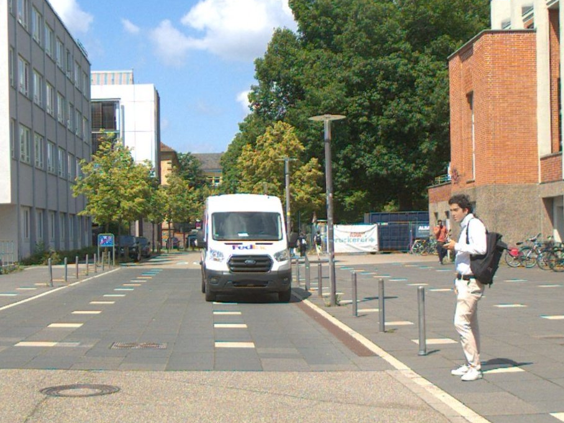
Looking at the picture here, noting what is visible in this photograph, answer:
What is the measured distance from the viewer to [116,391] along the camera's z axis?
9.50 meters

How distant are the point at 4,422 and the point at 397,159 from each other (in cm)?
6375

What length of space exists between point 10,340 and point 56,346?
1.18 meters

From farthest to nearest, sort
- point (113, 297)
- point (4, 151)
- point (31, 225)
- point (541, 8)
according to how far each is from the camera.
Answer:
1. point (31, 225)
2. point (4, 151)
3. point (541, 8)
4. point (113, 297)

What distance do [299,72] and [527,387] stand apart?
65.7 metres

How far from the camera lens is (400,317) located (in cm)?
1787

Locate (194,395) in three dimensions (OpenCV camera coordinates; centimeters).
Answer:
(-82, 165, 934)

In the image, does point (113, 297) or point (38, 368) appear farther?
point (113, 297)

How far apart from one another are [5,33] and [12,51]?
1.84 meters

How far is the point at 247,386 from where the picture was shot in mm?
10062

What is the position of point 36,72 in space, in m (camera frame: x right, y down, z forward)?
(-14.82, -8.03, 59.80)

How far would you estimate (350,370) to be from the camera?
11.2m

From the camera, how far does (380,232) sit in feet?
222

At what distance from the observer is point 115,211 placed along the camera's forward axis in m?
50.5

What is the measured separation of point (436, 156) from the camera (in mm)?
69786

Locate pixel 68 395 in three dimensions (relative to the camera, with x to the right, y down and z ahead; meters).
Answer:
(-2.03, 1.67, 9.37)

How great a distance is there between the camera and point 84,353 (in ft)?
41.2

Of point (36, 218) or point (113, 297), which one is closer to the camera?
point (113, 297)

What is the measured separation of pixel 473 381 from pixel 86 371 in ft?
13.5

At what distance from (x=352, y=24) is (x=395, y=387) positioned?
62.5 m

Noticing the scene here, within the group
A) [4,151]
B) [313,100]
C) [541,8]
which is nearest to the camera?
[541,8]

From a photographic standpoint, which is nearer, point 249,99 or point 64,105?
point 64,105

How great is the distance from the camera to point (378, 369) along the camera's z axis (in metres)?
11.3
